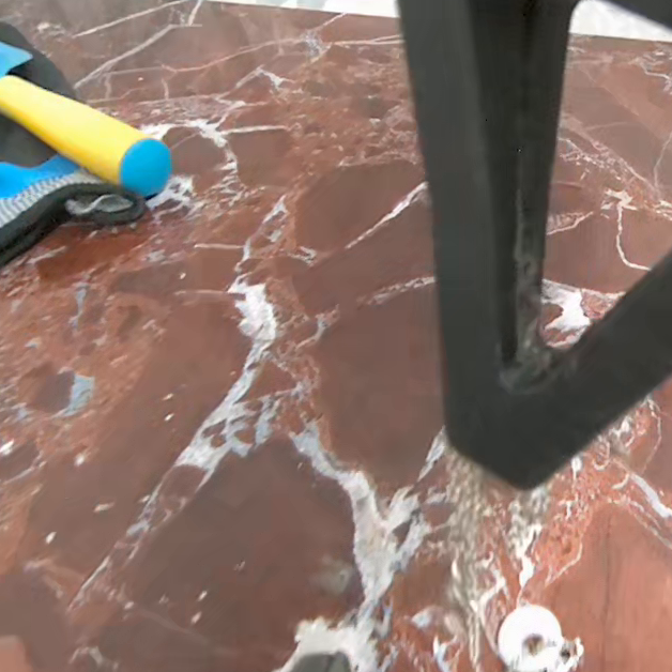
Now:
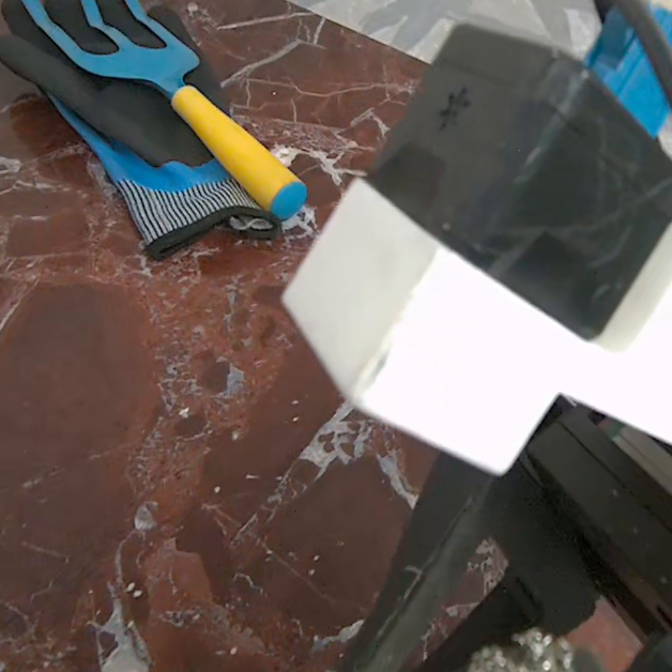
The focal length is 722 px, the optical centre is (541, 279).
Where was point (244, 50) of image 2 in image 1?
[104, 49]
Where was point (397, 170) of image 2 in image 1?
moved
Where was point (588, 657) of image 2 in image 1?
moved
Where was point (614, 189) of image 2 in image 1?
moved
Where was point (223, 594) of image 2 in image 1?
out of view
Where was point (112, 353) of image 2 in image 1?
out of view
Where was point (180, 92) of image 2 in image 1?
out of view
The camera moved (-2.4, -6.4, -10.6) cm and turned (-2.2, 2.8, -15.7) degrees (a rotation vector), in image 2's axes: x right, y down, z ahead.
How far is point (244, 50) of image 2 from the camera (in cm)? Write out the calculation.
Match in image 1: (104, 49)
Lens distortion: small, but non-square pixels can throw off triangulation
Depth by eye ~ 53.8 cm
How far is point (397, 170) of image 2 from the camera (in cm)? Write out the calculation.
Match in image 1: it moved, so can't triangulate
Depth by eye ~ 8.9 cm
